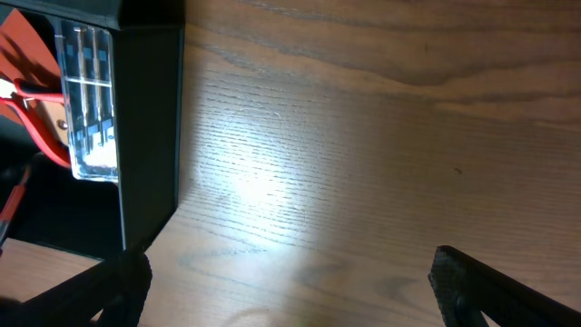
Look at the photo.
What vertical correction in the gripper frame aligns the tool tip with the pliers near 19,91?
The TCP, moving up or down in gripper coordinates to center on the pliers near 19,91, needs to go 2.7 cm up.
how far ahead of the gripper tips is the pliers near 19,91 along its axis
In the gripper's forward direction, the gap from the tips to the pliers near 19,91 measures 15.6 cm.
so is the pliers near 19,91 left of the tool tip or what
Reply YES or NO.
YES.
